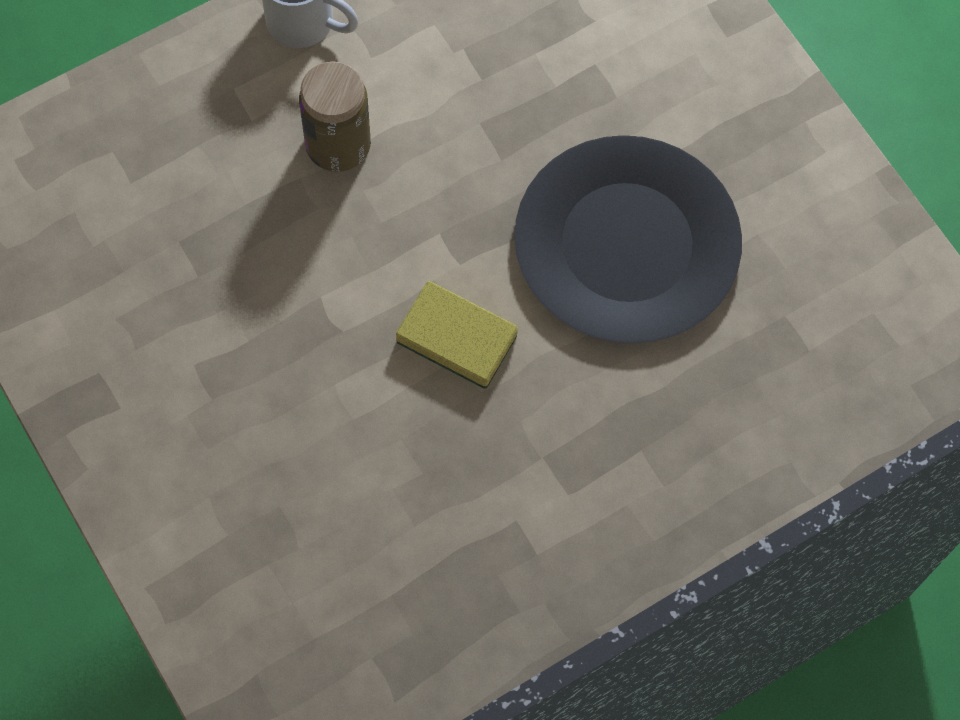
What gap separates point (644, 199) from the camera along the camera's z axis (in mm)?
1987

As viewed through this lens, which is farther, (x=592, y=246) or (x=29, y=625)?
(x=29, y=625)

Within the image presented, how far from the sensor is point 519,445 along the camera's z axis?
1893mm

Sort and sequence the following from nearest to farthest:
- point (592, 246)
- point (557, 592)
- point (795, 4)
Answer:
point (557, 592)
point (592, 246)
point (795, 4)

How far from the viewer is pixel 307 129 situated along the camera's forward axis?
1.93 m

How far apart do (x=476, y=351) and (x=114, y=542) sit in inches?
15.61

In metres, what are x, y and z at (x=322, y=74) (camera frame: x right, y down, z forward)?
(-0.155, -0.282, 1.901)

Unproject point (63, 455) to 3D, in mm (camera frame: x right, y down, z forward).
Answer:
(-406, 93, 1880)

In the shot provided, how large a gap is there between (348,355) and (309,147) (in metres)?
0.22

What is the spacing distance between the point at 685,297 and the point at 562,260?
13.0cm

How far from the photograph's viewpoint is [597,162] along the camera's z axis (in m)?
1.99

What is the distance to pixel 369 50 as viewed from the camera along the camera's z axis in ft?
6.72

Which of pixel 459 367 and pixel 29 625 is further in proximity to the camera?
pixel 29 625

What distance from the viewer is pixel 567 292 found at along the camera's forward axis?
1941 millimetres

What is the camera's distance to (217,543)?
72.87 inches

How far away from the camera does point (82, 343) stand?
1922mm

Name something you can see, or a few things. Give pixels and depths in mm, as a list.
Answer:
- mug (305, 20): 1999 mm
- sponge (456, 334): 1907 mm

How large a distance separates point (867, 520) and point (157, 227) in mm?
770
